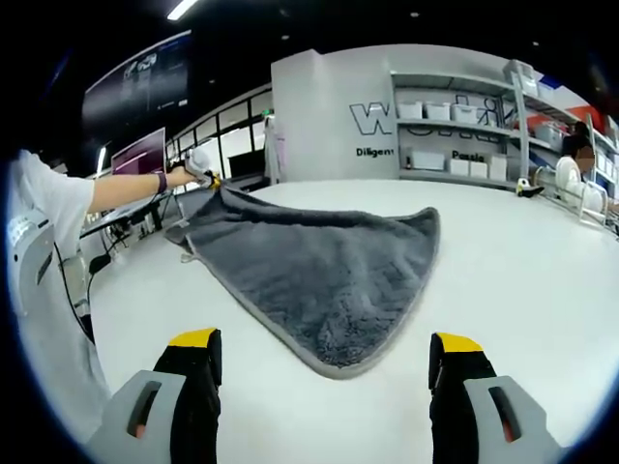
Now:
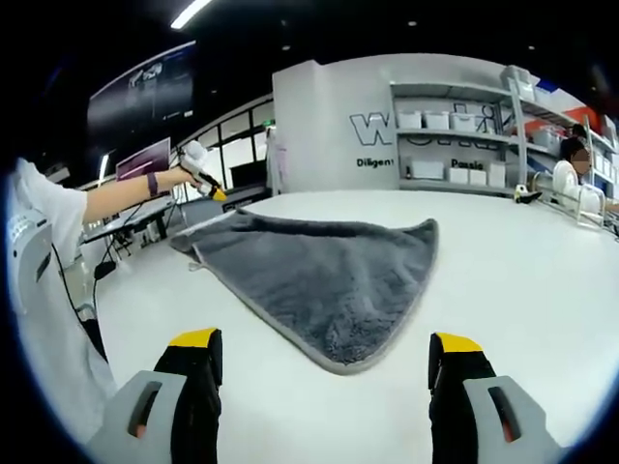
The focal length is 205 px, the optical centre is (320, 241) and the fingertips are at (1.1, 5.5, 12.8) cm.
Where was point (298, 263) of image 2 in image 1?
[293, 254]
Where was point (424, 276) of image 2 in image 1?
[425, 271]
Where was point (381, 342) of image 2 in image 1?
[379, 343]
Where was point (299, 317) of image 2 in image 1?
[290, 314]
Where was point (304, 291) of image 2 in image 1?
[297, 285]
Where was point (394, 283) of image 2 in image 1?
[393, 277]
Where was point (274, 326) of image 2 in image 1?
[265, 323]
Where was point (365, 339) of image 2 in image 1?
[361, 340]
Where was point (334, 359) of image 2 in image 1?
[326, 361]
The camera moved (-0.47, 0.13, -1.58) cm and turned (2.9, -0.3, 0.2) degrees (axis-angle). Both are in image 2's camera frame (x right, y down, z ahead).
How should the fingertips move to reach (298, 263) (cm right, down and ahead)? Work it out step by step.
In image 1: (293, 254)
Lens distortion: small
With the camera's turn undone = (293, 254) rotated by (-2.9, 0.3, -0.2) degrees = (294, 265)
Disparity in x = 294 - 298 = -4 px, too small to triangulate
Estimated depth ~ 31.3 cm
Right of the camera = (x - centre x) * depth / focal length = (298 - 320) * 31.3 / 205 = -3.4 cm
Down from the camera = (y - centre y) * depth / focal length = (263 - 241) * 31.3 / 205 = 3.4 cm
From the fingertips = (right, down, depth) - fingertips = (-3.4, 3.4, 31.3) - (1.1, 5.5, 12.8) = (-4.5, -2.1, 18.5) cm
Between the fingers? no
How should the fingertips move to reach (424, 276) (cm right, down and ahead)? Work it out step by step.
In image 1: (425, 271)
Lens distortion: small
With the camera's turn undone = (425, 271) rotated by (-2.9, 0.3, -0.2) degrees = (427, 281)
Disparity in y = 281 - 276 = 5 px, too small to triangulate
Estimated depth ~ 23.3 cm
Right of the camera ~ 13.0 cm
Down from the camera ~ 4.5 cm
From the fingertips = (right, down, depth) - fingertips = (13.0, 4.5, 23.3) - (1.1, 5.5, 12.8) = (11.9, -1.0, 10.5) cm
Between the fingers? no
